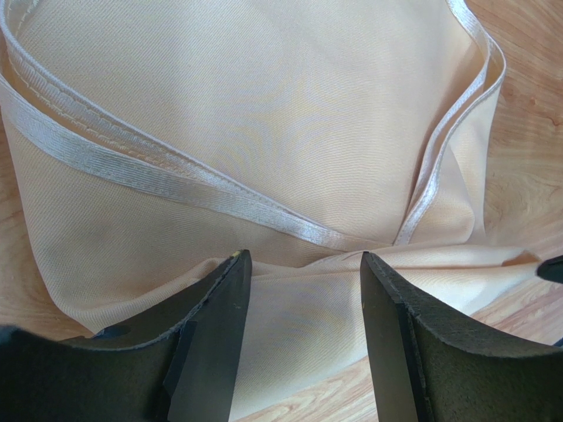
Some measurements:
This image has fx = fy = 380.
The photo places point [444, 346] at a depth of 61 millimeters.
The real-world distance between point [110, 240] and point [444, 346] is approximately 107 millimeters.
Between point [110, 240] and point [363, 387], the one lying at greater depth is point [363, 387].
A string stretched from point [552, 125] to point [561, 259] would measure 192 millimeters.
